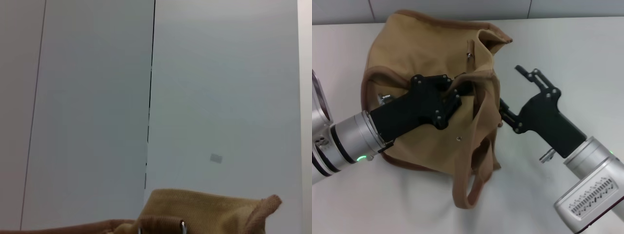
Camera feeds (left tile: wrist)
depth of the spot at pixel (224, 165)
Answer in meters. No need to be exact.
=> About 0.81 metres.
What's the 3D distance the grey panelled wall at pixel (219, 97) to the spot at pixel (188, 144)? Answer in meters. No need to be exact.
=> About 0.16 metres.
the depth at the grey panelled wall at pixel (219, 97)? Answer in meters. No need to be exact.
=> About 0.84 metres.
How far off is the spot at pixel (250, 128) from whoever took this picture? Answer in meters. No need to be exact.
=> About 0.80 metres.
